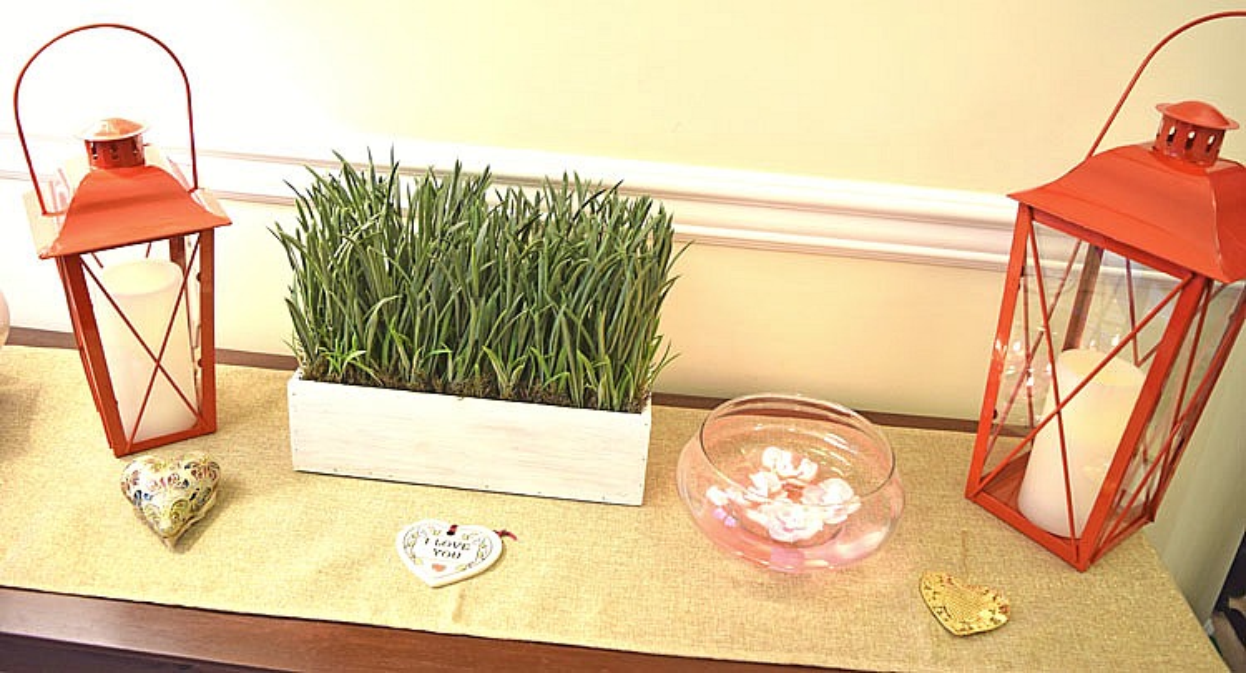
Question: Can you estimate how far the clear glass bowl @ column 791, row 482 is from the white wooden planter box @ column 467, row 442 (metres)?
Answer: The white wooden planter box @ column 467, row 442 and the clear glass bowl @ column 791, row 482 are 0.27 meters apart.

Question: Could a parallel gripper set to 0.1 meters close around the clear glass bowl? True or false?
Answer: False

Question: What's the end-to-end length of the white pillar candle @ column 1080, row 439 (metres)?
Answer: Along its longest axis, the white pillar candle @ column 1080, row 439 measures 0.14 meters.

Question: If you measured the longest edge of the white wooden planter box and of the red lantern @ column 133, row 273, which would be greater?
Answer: Comparing the white wooden planter box and the red lantern @ column 133, row 273, the one that measures more along its longest axis is the red lantern.

